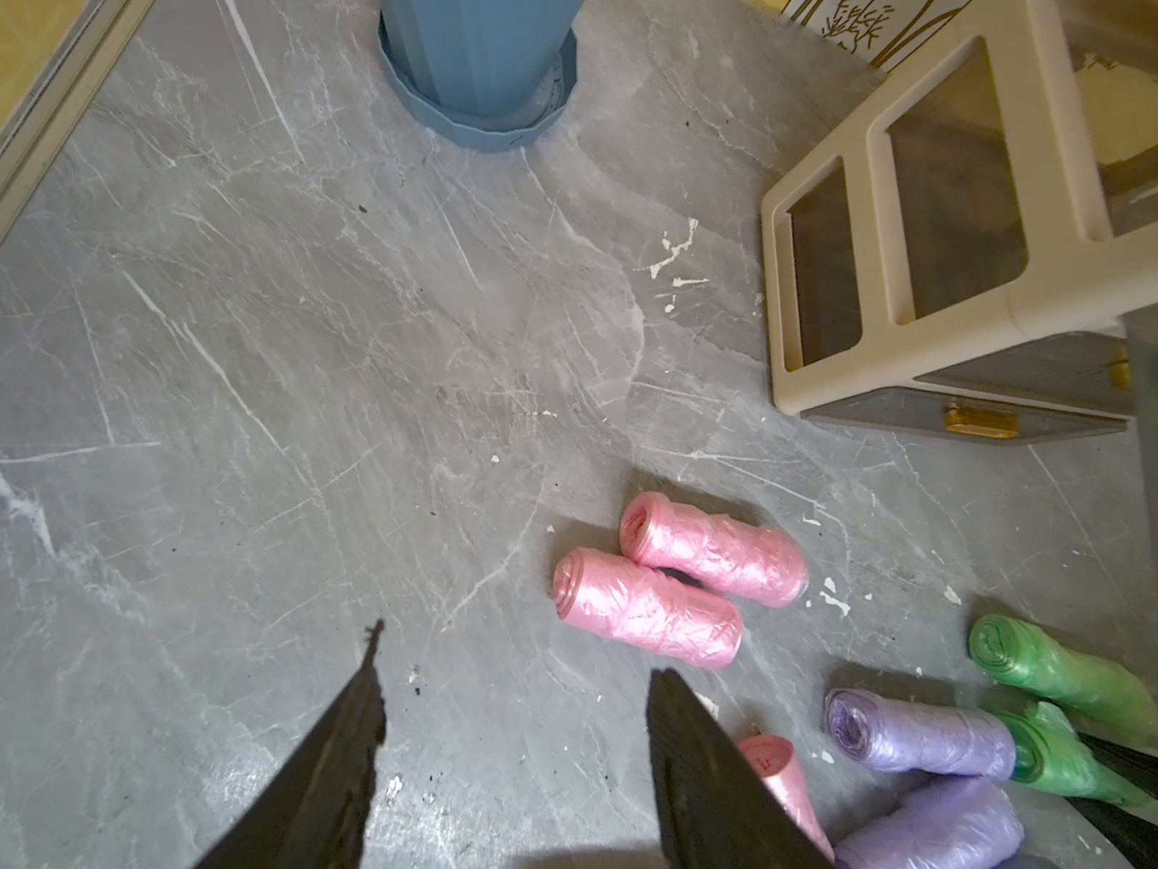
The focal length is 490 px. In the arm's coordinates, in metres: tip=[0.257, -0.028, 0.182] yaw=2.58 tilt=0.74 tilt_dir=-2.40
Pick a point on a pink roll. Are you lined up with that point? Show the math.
Pink roll: pixel (614, 599)
Where the gripper would land if lowered straight down: (432, 603)
Error right in the image ≈ 0.089 m
Error up in the image ≈ 0.003 m
Image right, in the arm's axes = (cos(yaw), sin(yaw)) = (cos(2.58), sin(2.58)) = (-0.846, 0.533)
Image up, in the arm's axes = (-sin(yaw), cos(yaw)) = (-0.533, -0.846)
Move = error right * image right + error up * image up = 0.089 * (-0.846, 0.533) + 0.003 * (-0.533, -0.846) = (-0.077, 0.045) m
Target = tip + move = (0.257, -0.028) + (-0.077, 0.045) = (0.180, 0.017) m
Distance to move = sqrt((-0.077)^2 + 0.045^2) = 0.089 m
Lined up (within 0.02 m)? 0.089 >= 0.02, so no
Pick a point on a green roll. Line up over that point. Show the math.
Green roll: pixel (1023, 659)
Where the gripper would land if lowered straight down: (432, 603)
Error right in the image ≈ 0.364 m
Error up in the image ≈ -0.037 m
Image right, in the arm's axes = (cos(yaw), sin(yaw)) = (cos(2.58), sin(2.58)) = (-0.846, 0.533)
Image up, in the arm's axes = (-sin(yaw), cos(yaw)) = (-0.533, -0.846)
Move = error right * image right + error up * image up = 0.364 * (-0.846, 0.533) + (-0.037) * (-0.533, -0.846) = (-0.288, 0.225) m
Target = tip + move = (0.257, -0.028) + (-0.288, 0.225) = (-0.031, 0.197) m
Distance to move = sqrt((-0.288)^2 + 0.225^2) = 0.365 m
Lined up already (within 0.02 m)? 0.365 >= 0.02, so no
